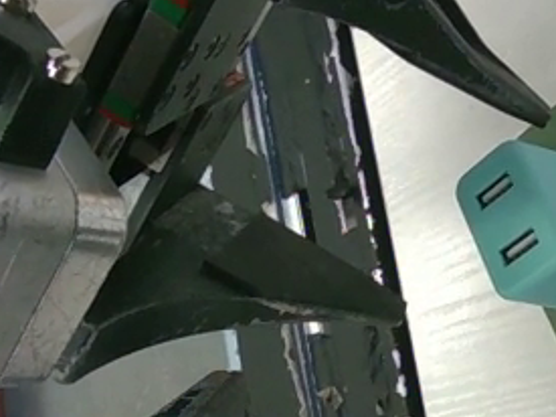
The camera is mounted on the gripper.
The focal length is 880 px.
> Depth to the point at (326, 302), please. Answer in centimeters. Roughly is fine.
26
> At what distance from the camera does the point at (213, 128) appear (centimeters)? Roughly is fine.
25
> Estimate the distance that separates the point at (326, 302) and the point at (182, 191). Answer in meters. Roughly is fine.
0.06
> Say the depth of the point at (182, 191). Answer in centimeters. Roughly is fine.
28
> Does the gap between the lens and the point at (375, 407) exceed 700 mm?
No
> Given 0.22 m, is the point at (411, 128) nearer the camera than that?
No
